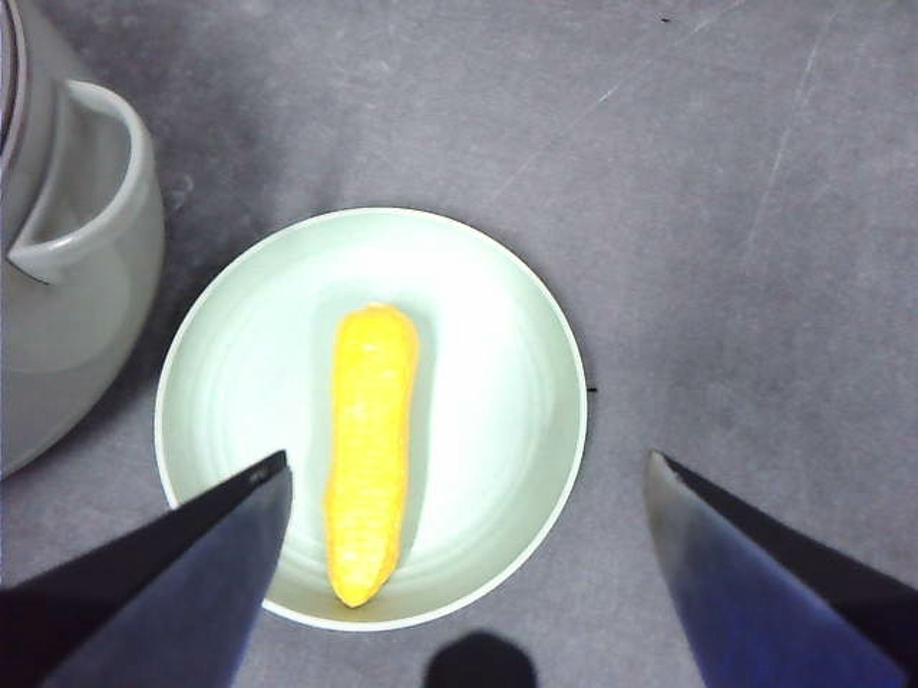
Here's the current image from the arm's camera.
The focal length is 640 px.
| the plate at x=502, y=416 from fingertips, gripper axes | right 17 mm, down 80 mm and forward 173 mm |
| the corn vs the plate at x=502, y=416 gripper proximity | the corn |
